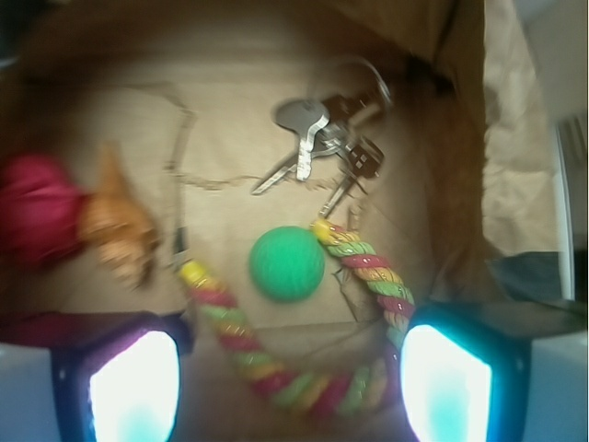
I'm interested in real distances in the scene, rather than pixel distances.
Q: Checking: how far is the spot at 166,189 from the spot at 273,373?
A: 0.125m
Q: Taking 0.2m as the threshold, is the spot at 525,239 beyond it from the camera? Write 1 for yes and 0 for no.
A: 0
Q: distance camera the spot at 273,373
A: 0.158m
